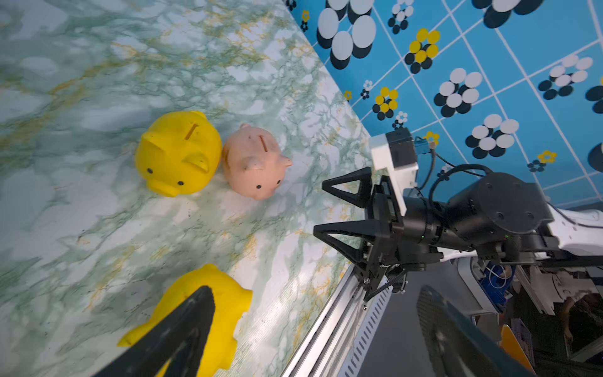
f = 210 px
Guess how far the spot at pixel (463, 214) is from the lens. I'd estimate 22.6 centimeters.
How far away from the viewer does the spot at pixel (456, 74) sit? The camera is 54.1 centimeters from the spot at pixel (456, 74).
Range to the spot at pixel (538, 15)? Approximately 42.2 centimeters.
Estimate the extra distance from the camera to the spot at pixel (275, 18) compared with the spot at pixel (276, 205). My estimate is 20.0 centimeters.
